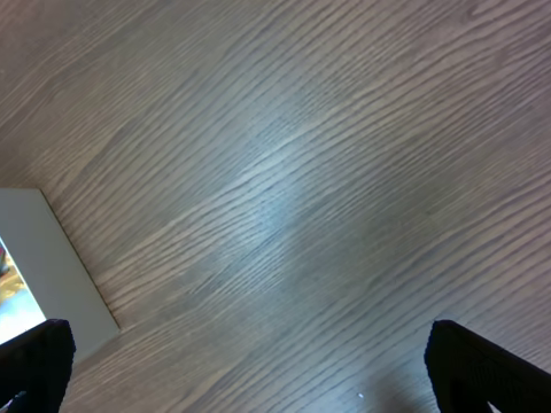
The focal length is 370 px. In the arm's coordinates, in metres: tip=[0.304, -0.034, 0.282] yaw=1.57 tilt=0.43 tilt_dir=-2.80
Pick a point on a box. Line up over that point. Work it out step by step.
Box: pixel (8, 212)
Spot straight below the gripper: (289, 232)
Offset right in the image ~ -0.275 m
Offset up in the image ~ 0.020 m
Image right, in the arm's axes = (cos(yaw), sin(yaw)) = (cos(1.57), sin(1.57)) = (0.001, 1.000)
Image up, in the arm's axes = (-sin(yaw), cos(yaw)) = (-1.000, 0.001)
Move = offset right * image right + offset up * image up = -0.275 * (0.001, 1.000) + 0.020 * (-1.000, 0.001) = (-0.020, -0.275) m
Goal = tip + move = (0.304, -0.034) + (-0.020, -0.275) = (0.284, -0.309) m
Distance to move = sqrt((-0.020)**2 + (-0.275)**2) = 0.276 m
Lined up before moving (within 0.02 m)? 0.276 >= 0.02, so no
